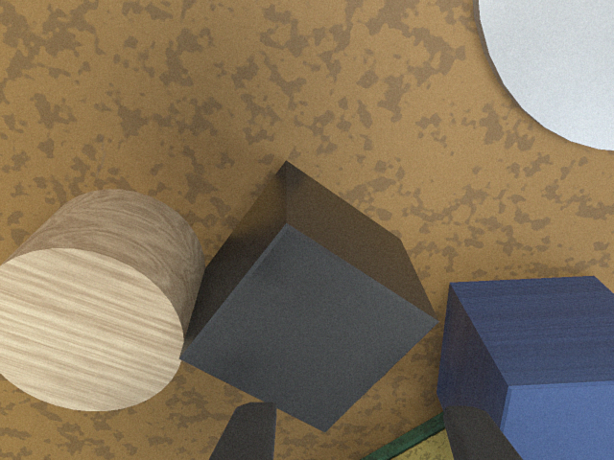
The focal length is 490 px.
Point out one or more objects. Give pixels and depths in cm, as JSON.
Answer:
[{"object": "block", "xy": [534, 362], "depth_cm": 11.7}, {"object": "cube", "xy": [306, 303], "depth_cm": 10.3}, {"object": "cylinder", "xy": [100, 302], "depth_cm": 10.9}]

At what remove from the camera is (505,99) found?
12.7cm

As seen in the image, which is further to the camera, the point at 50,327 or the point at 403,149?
the point at 403,149

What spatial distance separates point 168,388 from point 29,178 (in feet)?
0.266

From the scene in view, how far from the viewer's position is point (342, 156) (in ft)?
0.433

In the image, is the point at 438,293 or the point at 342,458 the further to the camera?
the point at 342,458

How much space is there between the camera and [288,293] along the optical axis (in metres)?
0.102

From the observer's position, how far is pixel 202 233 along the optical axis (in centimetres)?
14.0

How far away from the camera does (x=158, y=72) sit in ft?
0.396

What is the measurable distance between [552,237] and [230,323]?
101mm

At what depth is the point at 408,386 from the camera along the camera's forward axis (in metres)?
0.170

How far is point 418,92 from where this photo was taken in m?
0.125

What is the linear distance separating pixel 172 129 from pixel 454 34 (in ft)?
0.246

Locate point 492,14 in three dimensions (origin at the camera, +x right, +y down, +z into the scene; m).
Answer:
(0.044, -0.051, 0.114)

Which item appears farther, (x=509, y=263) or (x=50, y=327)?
(x=509, y=263)

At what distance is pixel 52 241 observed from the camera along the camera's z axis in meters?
0.106

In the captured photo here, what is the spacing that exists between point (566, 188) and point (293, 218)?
0.087 meters

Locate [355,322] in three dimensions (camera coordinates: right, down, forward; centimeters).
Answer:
(1.1, 2.0, 10.5)
